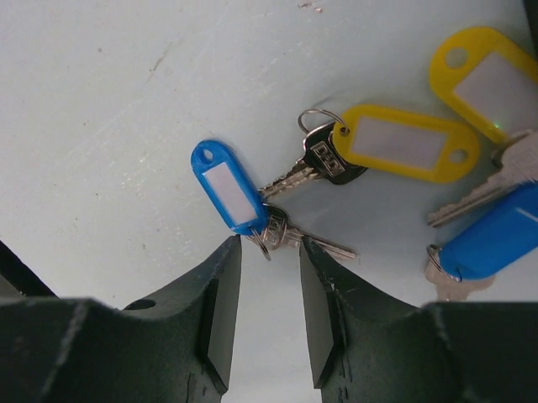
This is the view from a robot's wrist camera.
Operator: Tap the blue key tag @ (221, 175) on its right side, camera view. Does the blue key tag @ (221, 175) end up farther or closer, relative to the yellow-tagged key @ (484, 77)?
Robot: farther
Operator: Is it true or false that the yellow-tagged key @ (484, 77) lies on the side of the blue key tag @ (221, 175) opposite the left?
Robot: true
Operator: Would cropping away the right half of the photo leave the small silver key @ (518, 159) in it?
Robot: no
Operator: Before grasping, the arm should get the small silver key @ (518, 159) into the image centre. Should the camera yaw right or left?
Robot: right
